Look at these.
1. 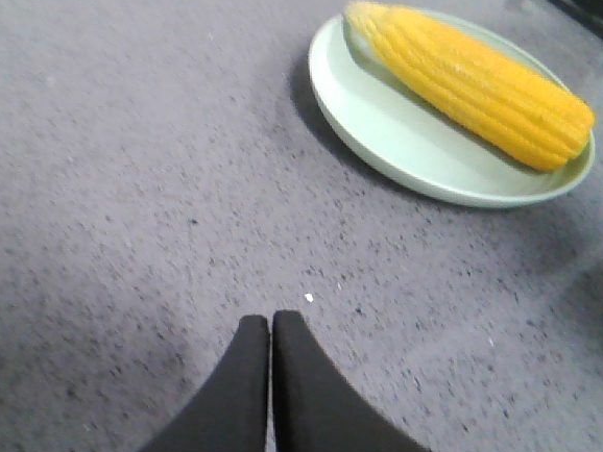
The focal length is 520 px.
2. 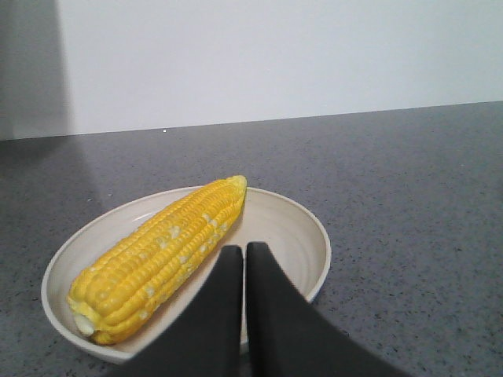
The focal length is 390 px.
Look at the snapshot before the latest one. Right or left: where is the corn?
right

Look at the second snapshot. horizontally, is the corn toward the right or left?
left

